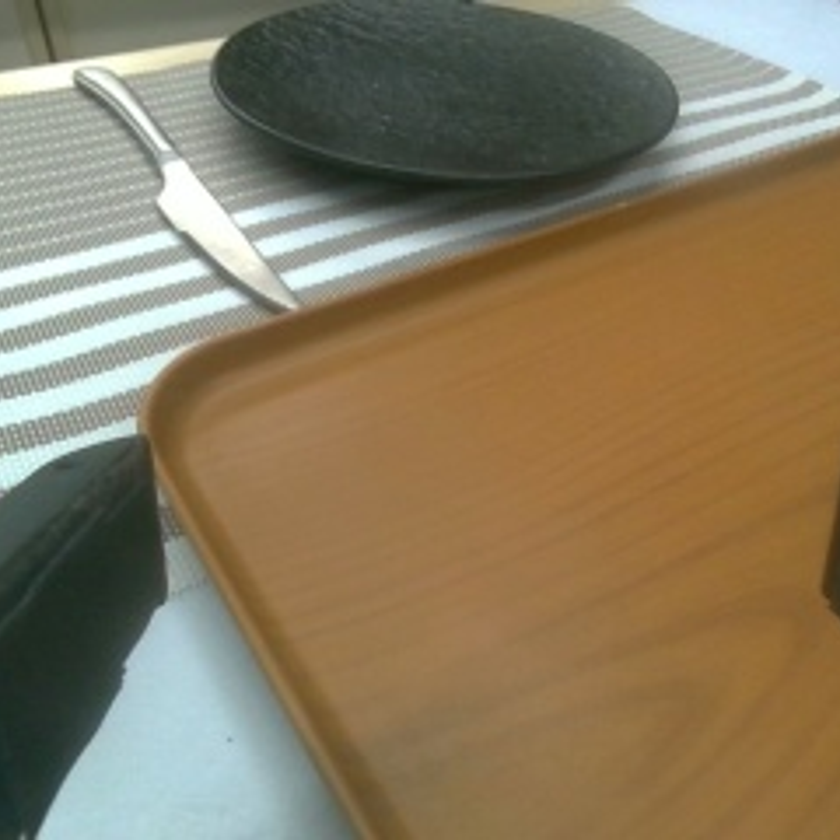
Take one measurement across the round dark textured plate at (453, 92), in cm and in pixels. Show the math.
True size ≈ 20.1 cm
Edges: (218, 91), (673, 91)
Size in the image = 673 - 218 = 455 px
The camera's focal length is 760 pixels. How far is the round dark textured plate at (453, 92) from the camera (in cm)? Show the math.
Depth = focal length × true size / size in the image = 760 × 20.1 / 455 = 33.6 cm
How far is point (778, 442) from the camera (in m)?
0.212
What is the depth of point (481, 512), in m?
0.189
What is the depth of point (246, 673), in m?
0.159
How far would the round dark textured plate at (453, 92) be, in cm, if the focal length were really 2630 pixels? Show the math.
Depth = focal length × true size / size in the image = 2630 × 20.1 / 455 = 116.2 cm
